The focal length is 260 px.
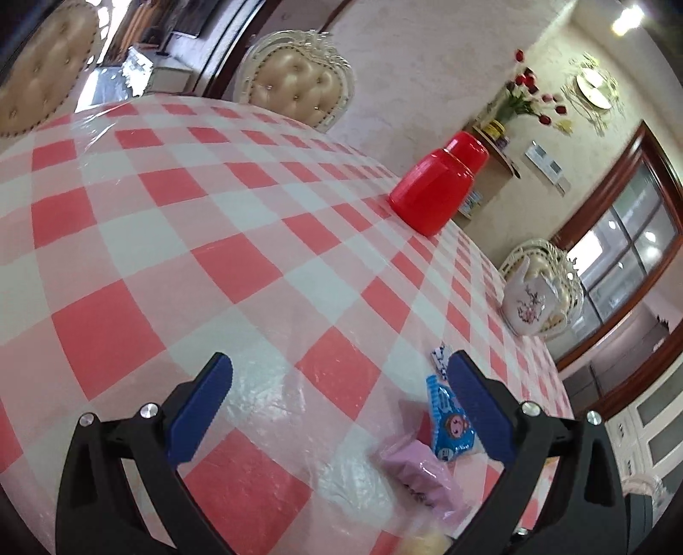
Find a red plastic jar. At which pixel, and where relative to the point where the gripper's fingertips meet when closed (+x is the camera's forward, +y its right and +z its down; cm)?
(440, 184), offset (33.4, 19.5, -22.4)

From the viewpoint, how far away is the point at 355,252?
31.0 cm

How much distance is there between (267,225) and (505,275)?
1390 millimetres

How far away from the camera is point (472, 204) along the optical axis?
123.6 cm

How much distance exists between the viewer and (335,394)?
16.5 cm

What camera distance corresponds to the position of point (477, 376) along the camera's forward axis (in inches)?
3.33

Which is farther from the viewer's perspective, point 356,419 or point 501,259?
point 501,259

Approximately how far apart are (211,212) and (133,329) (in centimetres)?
13.1

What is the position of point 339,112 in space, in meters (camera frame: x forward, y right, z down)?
(1.058, -0.007, -0.791)

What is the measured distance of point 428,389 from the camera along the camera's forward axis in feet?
0.604

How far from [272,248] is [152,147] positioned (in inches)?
7.67

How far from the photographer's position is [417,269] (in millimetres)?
394

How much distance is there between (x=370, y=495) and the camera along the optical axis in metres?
0.123

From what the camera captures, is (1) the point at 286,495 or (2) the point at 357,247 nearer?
(1) the point at 286,495

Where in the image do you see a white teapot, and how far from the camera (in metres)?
(529, 305), 0.476 metres

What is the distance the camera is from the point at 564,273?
104.5cm

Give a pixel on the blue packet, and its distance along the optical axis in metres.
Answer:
[450, 427], 0.163 metres

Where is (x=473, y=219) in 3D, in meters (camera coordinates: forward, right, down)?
(1.313, 0.744, -0.347)

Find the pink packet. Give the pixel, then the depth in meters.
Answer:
(421, 474), 0.127 meters

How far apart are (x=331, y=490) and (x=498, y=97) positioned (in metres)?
1.528

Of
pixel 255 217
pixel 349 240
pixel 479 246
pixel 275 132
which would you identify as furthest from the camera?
pixel 479 246
